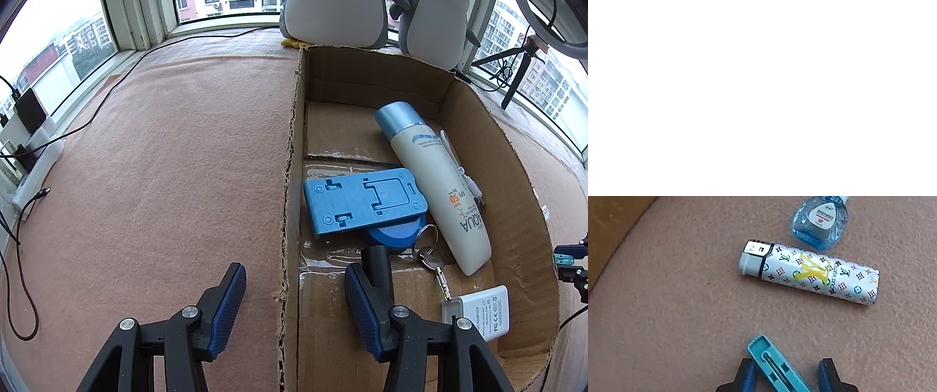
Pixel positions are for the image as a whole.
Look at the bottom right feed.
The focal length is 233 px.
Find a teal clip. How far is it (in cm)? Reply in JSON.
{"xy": [785, 389], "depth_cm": 10.8}
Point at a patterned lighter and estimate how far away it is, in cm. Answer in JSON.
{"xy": [809, 274], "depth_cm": 12.8}
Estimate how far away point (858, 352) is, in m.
0.128
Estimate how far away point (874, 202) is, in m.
0.151
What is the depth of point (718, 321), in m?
0.133
